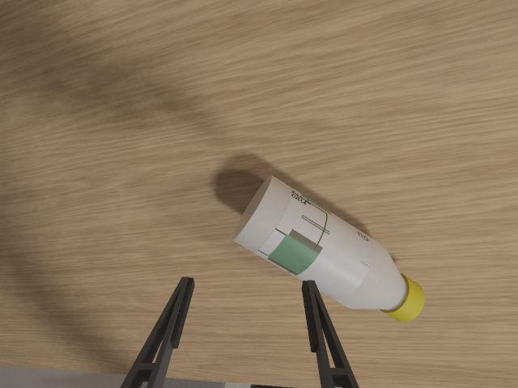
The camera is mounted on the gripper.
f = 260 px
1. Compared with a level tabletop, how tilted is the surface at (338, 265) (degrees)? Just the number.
26
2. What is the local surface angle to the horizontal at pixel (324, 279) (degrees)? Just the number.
4
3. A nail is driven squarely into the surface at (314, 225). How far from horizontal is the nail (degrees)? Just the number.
34
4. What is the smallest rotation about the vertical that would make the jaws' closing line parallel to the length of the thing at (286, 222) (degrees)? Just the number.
30
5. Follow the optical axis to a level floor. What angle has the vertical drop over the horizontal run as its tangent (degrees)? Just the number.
60
